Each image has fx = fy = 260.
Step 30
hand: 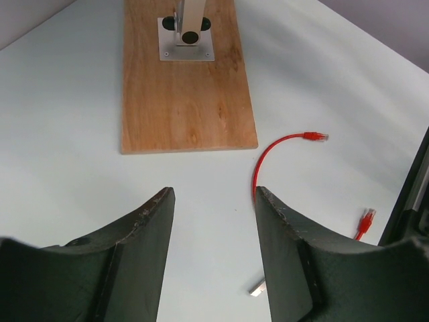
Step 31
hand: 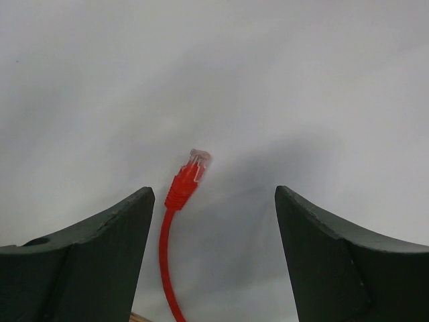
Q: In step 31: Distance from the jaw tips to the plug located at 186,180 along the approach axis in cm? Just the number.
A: 1.0
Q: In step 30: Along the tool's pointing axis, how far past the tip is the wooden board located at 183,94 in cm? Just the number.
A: 29.9
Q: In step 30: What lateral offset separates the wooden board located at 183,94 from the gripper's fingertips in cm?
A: left 5.4
